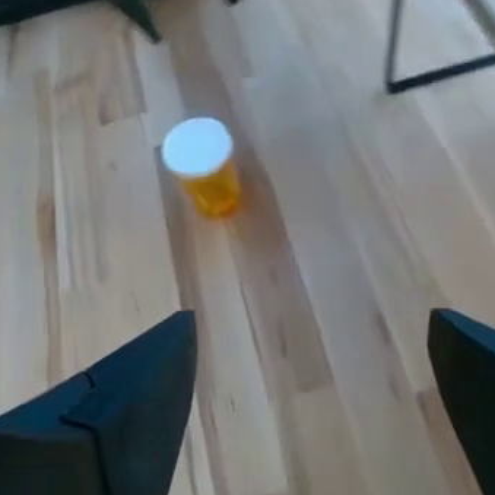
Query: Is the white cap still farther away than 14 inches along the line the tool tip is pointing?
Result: Nope.
